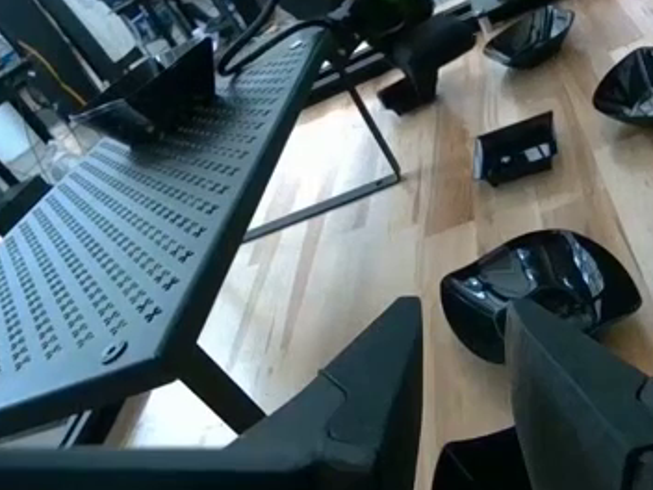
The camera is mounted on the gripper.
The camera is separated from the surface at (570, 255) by 28.5 centimeters.
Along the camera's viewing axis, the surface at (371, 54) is 77.0 centimeters out.
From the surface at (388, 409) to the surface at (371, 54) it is 75.4 centimeters.
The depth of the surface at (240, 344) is 45.0 centimeters.
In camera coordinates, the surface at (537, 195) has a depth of 39.2 centimeters.
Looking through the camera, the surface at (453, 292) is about 31.7 centimeters away.
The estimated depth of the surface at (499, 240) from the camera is 37.7 centimeters.
